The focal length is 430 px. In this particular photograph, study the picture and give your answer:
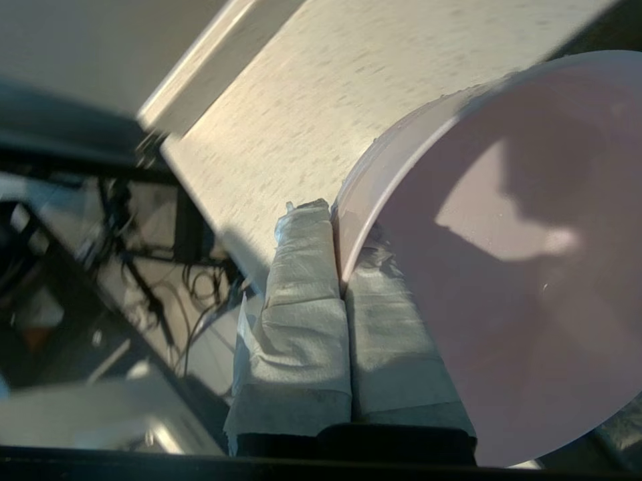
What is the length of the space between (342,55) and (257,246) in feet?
0.514

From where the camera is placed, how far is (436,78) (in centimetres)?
29.2

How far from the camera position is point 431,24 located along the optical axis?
29.1 cm

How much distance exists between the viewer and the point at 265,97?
1.104 ft

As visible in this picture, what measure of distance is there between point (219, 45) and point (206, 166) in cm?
9.7

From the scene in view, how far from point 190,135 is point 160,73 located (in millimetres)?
55

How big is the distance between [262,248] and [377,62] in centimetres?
16.1

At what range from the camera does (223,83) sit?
0.342m

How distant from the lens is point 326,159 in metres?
0.322

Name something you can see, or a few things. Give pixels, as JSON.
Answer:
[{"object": "bowl", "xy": [529, 267]}]

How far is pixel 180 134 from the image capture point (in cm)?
36.2

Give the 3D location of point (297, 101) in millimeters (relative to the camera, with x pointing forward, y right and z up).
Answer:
(327, -19, 106)

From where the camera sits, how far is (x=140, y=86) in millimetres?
330

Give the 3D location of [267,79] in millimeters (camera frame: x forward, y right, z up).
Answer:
(335, -43, 126)

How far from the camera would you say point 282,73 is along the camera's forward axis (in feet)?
1.084
